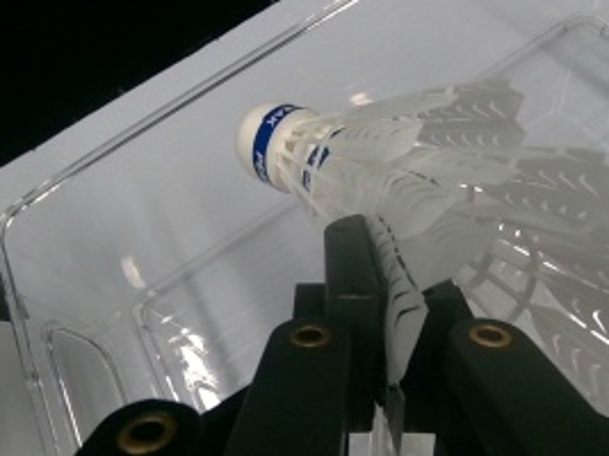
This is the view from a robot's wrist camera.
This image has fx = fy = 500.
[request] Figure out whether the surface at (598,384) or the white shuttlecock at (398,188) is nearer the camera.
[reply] The white shuttlecock at (398,188)
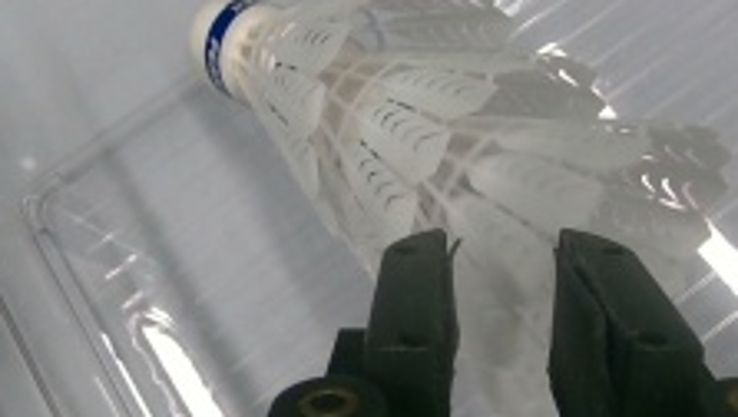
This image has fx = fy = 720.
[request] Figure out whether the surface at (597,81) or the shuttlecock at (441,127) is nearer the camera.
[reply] The shuttlecock at (441,127)
